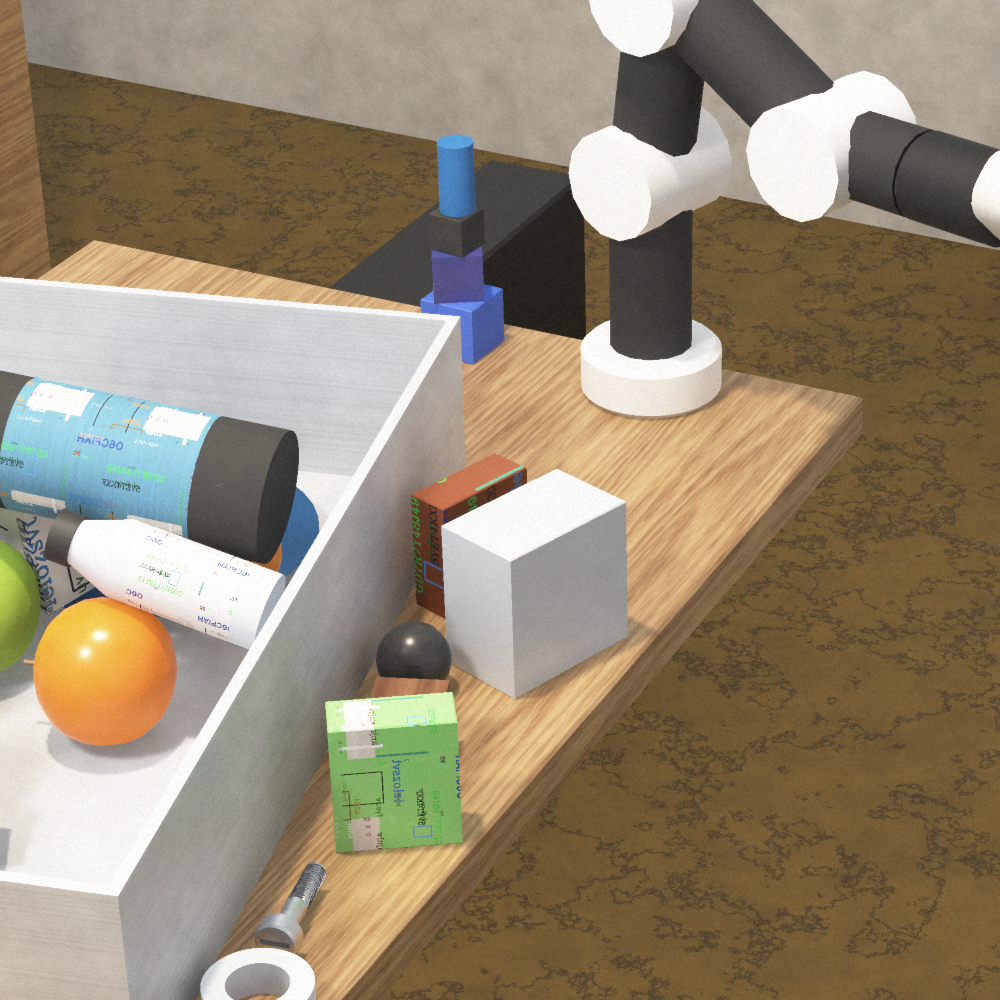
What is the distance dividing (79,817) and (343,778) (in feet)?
0.509

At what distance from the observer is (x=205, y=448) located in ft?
5.406

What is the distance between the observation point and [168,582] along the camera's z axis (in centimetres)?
162.3

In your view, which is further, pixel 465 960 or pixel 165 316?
pixel 465 960

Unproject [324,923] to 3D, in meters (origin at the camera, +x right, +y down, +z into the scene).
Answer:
(-0.089, 0.215, 1.529)

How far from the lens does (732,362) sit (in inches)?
158.14

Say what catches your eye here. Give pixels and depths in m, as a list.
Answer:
- box (535,582): 1.679 m
- bolt (292,913): 1.510 m

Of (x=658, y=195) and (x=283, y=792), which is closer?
(x=283, y=792)

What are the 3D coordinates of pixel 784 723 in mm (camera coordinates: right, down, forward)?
(308, 242, 3269)

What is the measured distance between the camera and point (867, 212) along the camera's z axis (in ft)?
14.360

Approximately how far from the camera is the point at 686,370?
1.976 metres

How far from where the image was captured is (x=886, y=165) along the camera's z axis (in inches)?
70.06

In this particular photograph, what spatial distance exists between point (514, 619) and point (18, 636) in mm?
281

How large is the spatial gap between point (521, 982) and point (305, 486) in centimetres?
109.6

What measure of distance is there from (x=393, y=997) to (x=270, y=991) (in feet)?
4.664

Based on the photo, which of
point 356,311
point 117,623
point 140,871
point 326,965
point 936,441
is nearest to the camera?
point 140,871

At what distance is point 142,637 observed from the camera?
163.4cm

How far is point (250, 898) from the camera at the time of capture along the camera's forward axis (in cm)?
154.9
